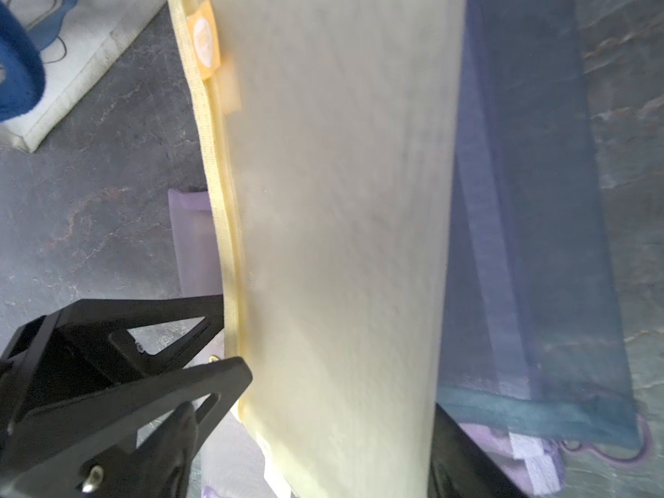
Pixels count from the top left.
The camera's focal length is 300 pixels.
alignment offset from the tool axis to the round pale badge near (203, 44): Left 3.9 cm, up 10.3 cm
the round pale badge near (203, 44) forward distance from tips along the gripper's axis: 7.0 cm
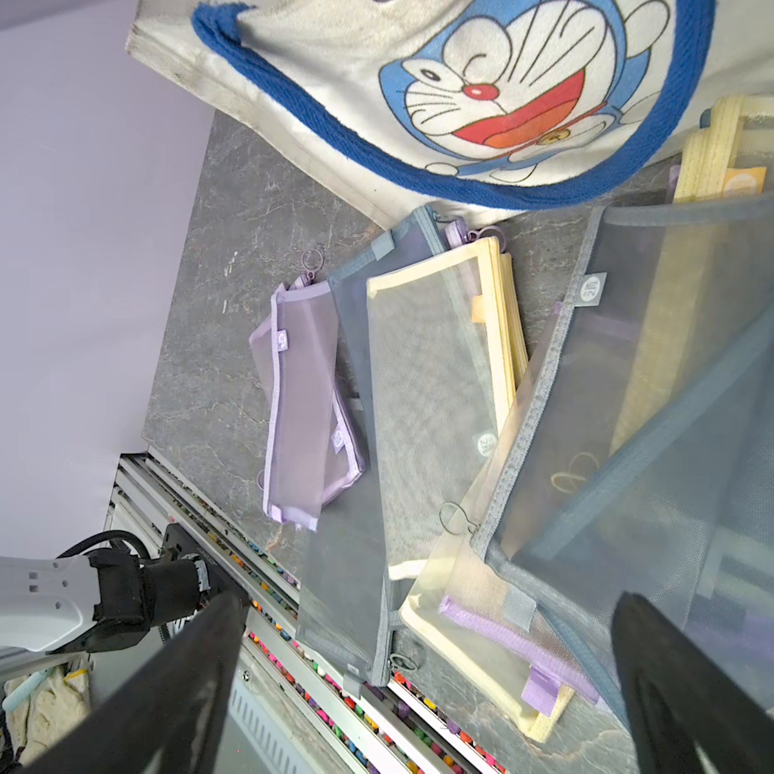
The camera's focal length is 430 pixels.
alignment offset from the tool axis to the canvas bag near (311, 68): Left 5.1 cm, up 11.6 cm
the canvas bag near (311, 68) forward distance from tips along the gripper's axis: 16.3 cm
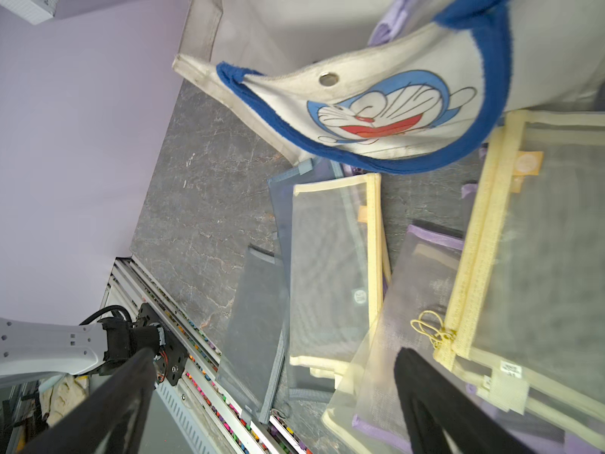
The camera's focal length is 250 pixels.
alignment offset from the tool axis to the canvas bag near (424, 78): Right 9.9 cm, up 9.2 cm
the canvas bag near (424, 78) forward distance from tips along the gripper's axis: 12.9 cm
